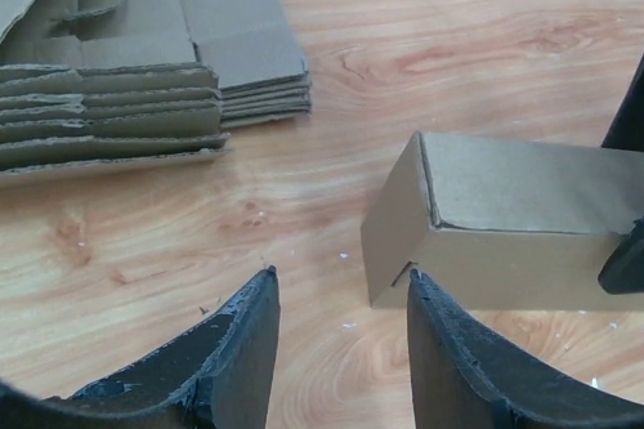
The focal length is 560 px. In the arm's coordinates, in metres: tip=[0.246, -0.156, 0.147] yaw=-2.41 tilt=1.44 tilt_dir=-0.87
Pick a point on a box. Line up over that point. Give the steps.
Box: at (504, 213)
Spot straight below the gripper: (278, 402)
Error right in the picture ~ 0.078 m
Error up in the picture ~ 0.059 m
Picture right, in the arm's axes = (cos(yaw), sin(yaw)) = (cos(-2.41), sin(-2.41)) = (-0.744, -0.668)
Picture up, in the arm's axes = (-sin(yaw), cos(yaw)) = (0.668, -0.744)
Move = error right * picture right + error up * picture up = 0.078 * (-0.744, -0.668) + 0.059 * (0.668, -0.744) = (-0.019, -0.096) m
New position = tip + move = (0.246, -0.156) + (-0.019, -0.096) = (0.227, -0.252) m
Distance to move = sqrt((-0.019)**2 + (-0.096)**2) = 0.098 m
Already lined up (within 0.02 m)? 0.098 >= 0.02, so no
